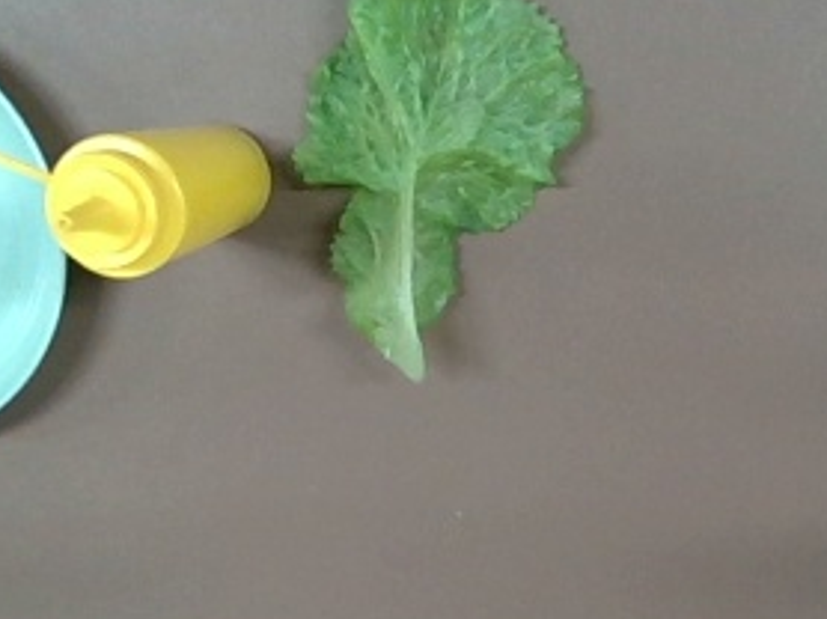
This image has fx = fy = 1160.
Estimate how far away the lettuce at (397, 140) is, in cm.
50.7
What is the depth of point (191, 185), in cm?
40.6
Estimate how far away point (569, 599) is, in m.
0.574
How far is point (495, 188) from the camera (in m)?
0.512
